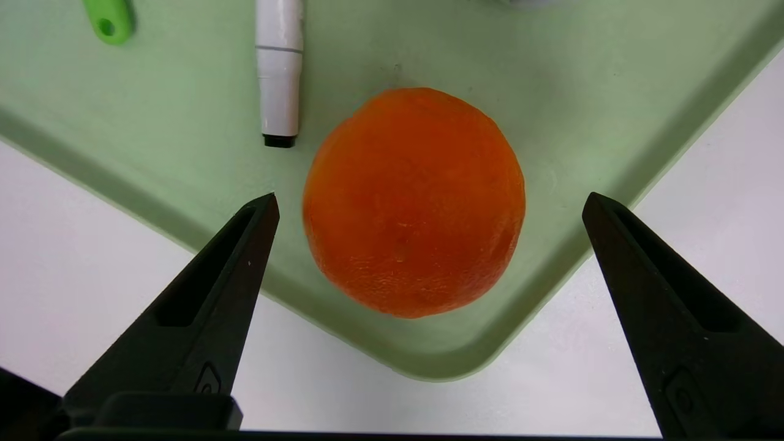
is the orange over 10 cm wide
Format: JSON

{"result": false}

